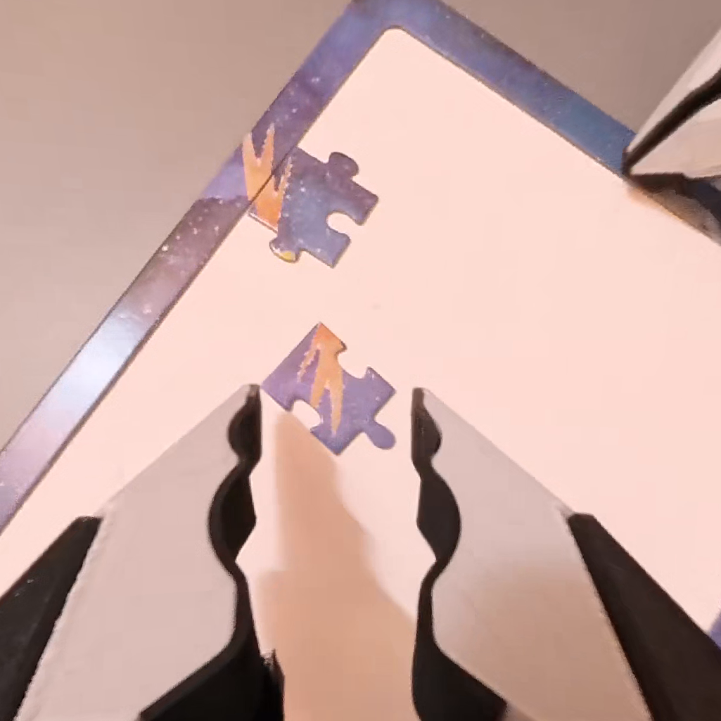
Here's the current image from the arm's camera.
- Camera-wise, the surface at <232, 326> or the surface at <508, 593>, which is closer? Answer in JSON.
- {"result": "surface at <508, 593>"}
- Less than 100 mm from the camera: is that where the surface at <397, 207> is? Answer in JSON.
- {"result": false}
- Tell me the distance between the surface at <397, 207> and the surface at <293, 234>. Use mm. Answer in JSON.
- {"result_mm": 34}
- Kindly provide the distance between the surface at <508, 593> and the surface at <232, 326>. Use mm. Answer in JSON.
- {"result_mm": 124}
- Camera-wise, the surface at <697, 589> or the surface at <677, 186>, which is closer? Answer in JSON.
- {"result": "surface at <697, 589>"}
- How much is the distance from the surface at <697, 589> to the surface at <677, 186> (mm)? Answer in JSON.
- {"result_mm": 127}
